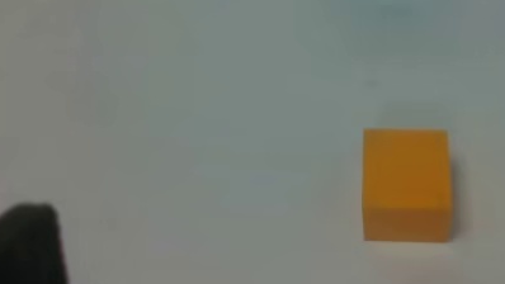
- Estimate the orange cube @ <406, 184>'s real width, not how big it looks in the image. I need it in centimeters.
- 3.9 centimeters
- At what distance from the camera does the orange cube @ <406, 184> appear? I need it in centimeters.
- 34.7 centimeters
